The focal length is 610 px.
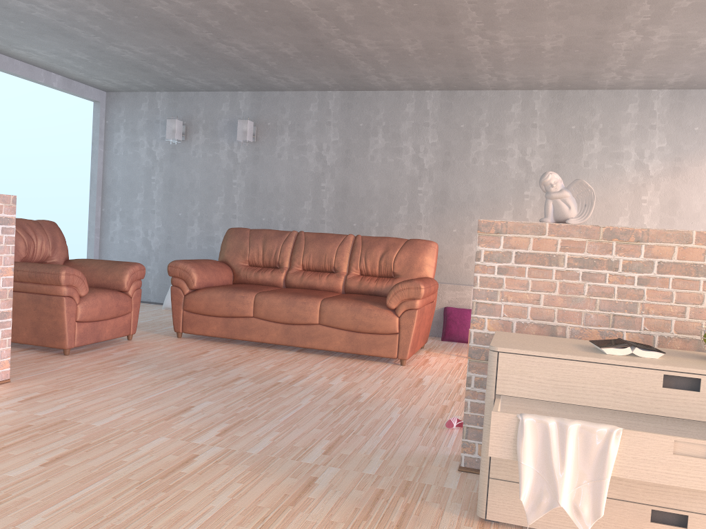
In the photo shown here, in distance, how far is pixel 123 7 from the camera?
4350mm

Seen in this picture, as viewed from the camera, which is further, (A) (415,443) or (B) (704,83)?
(B) (704,83)

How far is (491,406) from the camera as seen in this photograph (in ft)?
6.80

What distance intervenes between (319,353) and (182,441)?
2247 millimetres

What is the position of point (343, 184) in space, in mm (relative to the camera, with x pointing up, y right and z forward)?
(852, -99, 6487)

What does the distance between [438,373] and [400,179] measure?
8.31ft

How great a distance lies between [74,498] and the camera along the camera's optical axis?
2086mm

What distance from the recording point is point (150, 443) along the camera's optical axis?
2646mm

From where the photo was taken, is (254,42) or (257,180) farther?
(257,180)

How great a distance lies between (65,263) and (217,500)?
3499 millimetres

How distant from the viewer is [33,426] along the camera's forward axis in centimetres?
276

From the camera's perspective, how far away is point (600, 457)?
177cm

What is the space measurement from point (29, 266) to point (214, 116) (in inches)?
129

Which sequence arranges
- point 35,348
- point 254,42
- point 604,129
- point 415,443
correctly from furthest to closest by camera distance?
point 604,129 → point 254,42 → point 35,348 → point 415,443

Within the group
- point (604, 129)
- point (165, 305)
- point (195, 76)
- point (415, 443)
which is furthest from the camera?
point (165, 305)

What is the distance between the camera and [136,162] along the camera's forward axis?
7.20m

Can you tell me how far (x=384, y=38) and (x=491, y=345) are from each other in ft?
10.7

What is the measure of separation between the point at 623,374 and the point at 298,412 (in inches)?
70.1

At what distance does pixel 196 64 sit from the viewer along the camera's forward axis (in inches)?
227

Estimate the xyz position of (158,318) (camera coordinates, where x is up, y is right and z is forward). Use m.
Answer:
(-0.54, -1.94, 6.11)

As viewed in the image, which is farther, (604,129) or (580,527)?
(604,129)

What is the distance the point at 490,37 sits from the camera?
4490 mm

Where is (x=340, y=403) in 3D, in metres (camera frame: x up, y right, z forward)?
(-0.79, -0.07, 3.47)
